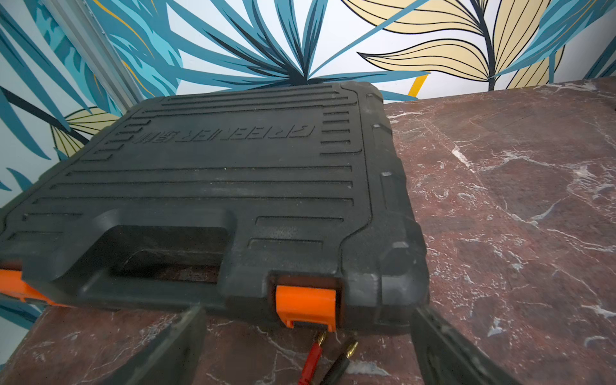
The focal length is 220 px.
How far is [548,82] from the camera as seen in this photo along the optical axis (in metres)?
0.410

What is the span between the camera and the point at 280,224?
5.76 inches

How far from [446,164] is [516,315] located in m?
0.168

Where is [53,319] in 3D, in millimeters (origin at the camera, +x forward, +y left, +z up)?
(200, 236, -111)

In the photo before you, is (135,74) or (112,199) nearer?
(112,199)

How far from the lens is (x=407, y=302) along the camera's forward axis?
4.51 inches

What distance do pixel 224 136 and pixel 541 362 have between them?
31.1 centimetres

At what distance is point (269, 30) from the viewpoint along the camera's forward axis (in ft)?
1.115

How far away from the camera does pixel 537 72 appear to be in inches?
15.70

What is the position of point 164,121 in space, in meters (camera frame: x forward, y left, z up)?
(0.277, 0.184, 0.085)

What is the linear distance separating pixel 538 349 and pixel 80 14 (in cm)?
61.2

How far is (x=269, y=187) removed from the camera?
0.172 metres

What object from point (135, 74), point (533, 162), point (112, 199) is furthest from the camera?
point (135, 74)

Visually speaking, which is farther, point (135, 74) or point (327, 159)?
point (135, 74)

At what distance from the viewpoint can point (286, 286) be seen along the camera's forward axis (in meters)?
0.129

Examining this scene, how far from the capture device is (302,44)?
354mm

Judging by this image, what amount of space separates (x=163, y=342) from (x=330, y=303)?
82mm

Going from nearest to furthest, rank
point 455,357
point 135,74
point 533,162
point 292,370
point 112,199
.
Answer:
point 455,357 < point 292,370 < point 112,199 < point 533,162 < point 135,74

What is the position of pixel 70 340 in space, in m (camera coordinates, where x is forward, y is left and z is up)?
(0.186, 0.206, -0.120)

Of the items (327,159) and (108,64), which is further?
(108,64)

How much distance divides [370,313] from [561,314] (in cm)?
16.3

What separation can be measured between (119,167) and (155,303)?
0.140m

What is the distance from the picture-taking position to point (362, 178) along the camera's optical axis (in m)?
0.167
